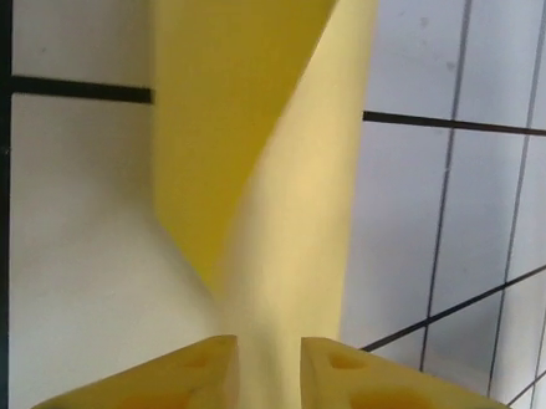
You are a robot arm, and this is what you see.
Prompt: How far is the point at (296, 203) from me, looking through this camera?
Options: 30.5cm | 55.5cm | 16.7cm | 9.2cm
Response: 16.7cm

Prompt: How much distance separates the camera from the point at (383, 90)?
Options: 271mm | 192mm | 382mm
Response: 192mm

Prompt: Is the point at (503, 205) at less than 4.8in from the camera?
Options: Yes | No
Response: No

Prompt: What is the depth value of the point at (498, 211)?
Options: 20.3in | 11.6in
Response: 11.6in

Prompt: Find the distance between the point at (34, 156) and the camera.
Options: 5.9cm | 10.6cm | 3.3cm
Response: 10.6cm

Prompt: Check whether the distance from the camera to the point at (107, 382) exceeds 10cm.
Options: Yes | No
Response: No

